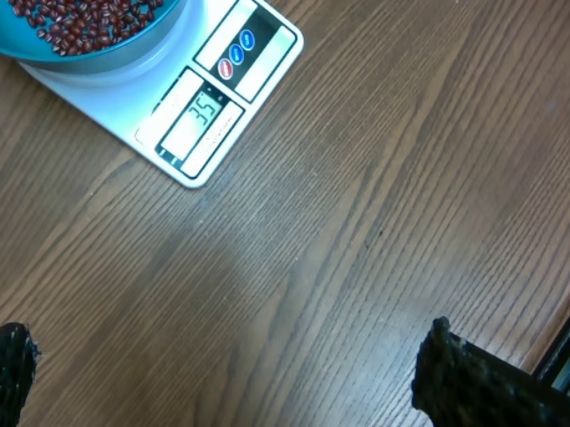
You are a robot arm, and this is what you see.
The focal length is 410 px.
Q1. Which way must you shift to be aligned with the blue MODE button at pixel (248,39): left or right?
A1. right

Q2. Which way must you shift to be aligned with the white scale at pixel (176,102): left or right?
A2. left

Q3. Tool tip moves 15 centimetres along its heading. Still short of the white scale at pixel (176,102) afterwards? Reply YES or NO.
A3. YES

